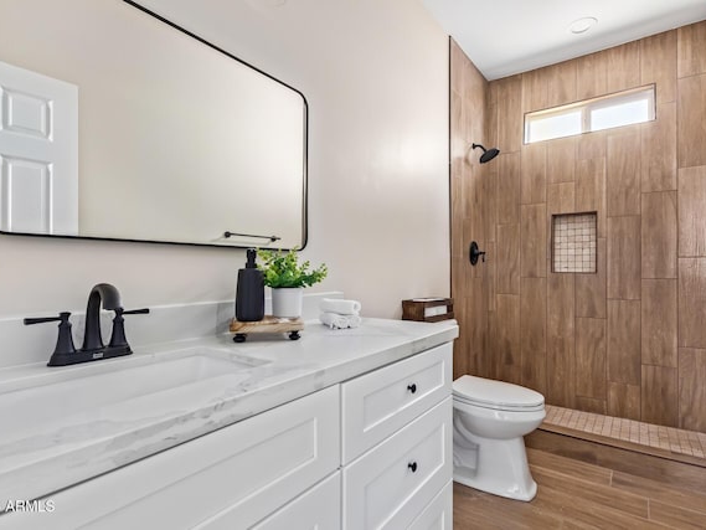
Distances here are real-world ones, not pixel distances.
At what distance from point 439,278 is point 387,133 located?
96 cm

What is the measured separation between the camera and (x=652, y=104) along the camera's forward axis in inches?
104

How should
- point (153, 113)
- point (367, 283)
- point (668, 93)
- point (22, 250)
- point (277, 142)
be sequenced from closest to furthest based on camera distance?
point (22, 250) < point (153, 113) < point (277, 142) < point (367, 283) < point (668, 93)

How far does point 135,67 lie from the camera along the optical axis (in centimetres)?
108

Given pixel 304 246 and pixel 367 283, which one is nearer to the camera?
pixel 304 246

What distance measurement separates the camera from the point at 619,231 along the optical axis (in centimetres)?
272

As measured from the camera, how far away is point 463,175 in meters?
2.85

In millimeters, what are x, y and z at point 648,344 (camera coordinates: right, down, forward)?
(1986, 532, 2623)

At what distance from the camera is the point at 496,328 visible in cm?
320

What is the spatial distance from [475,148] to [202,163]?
2353mm

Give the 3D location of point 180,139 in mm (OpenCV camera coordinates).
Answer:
(-502, -366, 1175)

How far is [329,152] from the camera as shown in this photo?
1.69 m

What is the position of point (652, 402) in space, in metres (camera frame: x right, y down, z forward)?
(1.99, 0.92, 2.60)

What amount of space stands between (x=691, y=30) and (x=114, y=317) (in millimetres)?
3560

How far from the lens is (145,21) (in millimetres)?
1097

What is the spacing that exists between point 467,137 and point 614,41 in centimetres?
117

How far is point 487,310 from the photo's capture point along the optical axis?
3.23m

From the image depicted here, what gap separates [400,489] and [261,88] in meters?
1.35

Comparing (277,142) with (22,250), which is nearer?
(22,250)

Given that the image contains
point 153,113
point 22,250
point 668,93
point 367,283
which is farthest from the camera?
point 668,93

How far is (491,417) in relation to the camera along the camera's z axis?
195cm

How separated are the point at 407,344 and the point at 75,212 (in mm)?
896

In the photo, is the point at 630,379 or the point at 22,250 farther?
the point at 630,379
